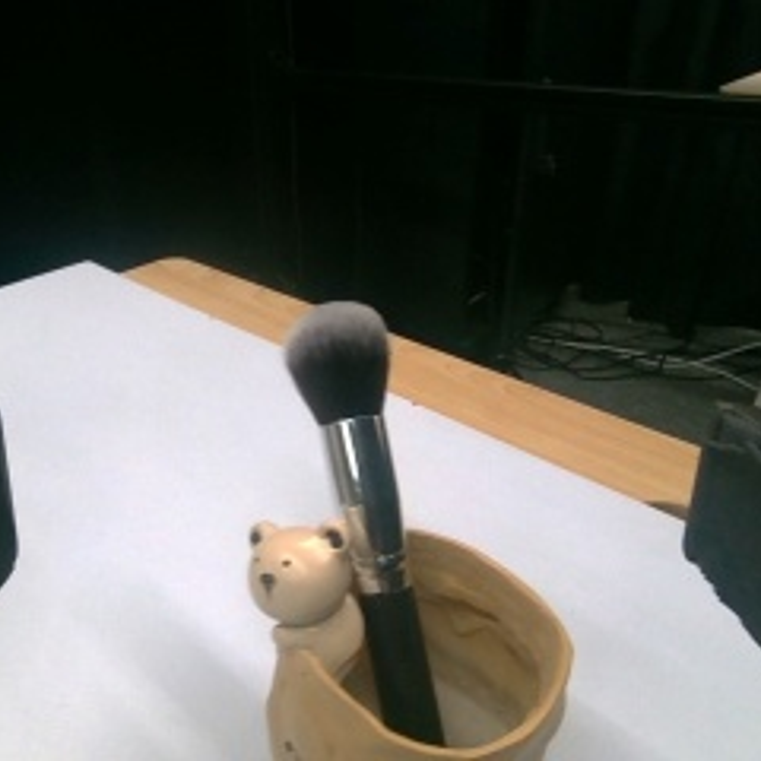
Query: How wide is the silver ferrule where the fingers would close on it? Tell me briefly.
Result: Best guess: 1.7 cm.
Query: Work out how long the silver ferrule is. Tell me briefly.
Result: Around 4.9 cm, longest side.
